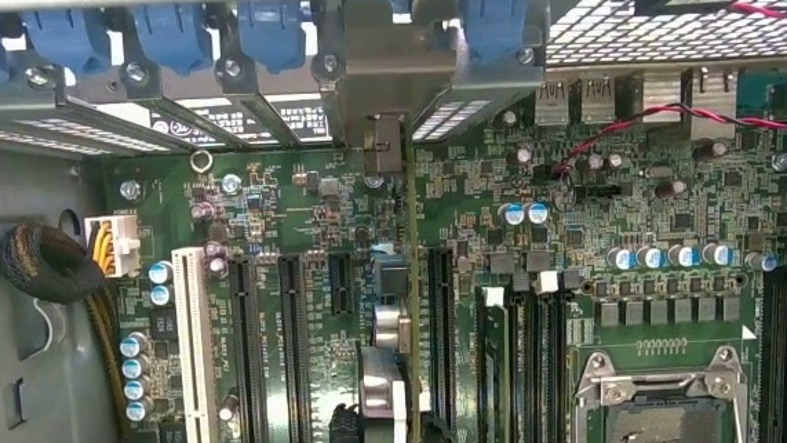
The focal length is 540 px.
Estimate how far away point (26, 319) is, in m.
0.18
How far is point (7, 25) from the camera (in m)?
0.11
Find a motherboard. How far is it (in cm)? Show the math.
Position in the image: (598, 298)
Edge pixels: (140, 268), (782, 329)
Apparent size = √((782 − 140)² + (329 − 268)²) = 645 px
Actual size ≈ 27.3 cm
Distance = focal length × actual size ÷ apparent size = 540 × 27.3 ÷ 645 = 22.9 cm
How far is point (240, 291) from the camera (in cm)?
22.4
